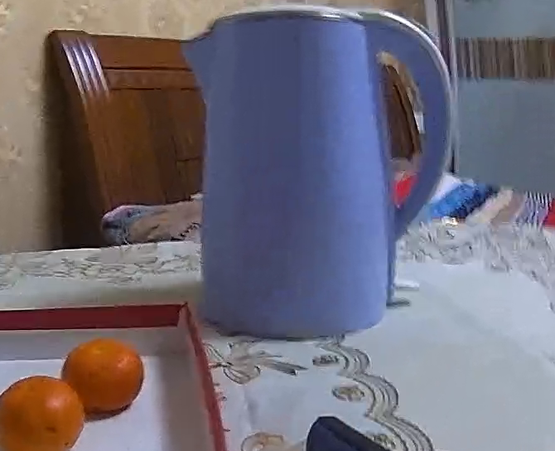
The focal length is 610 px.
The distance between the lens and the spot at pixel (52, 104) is 51.4 in.
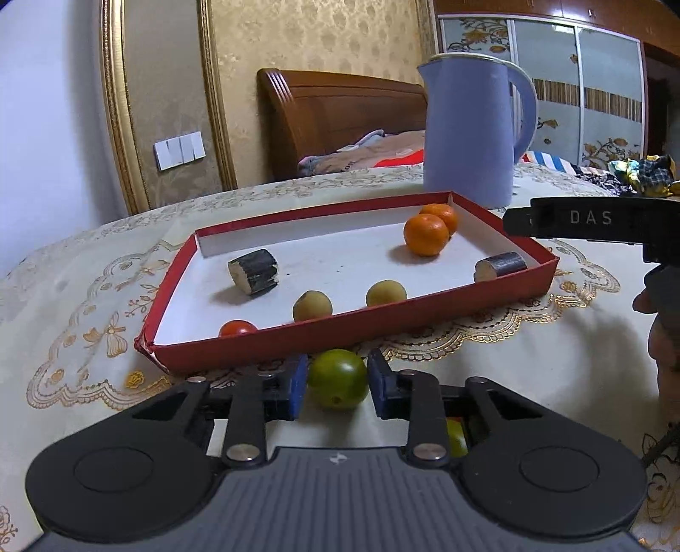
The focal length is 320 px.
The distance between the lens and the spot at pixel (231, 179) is 41.6 in.
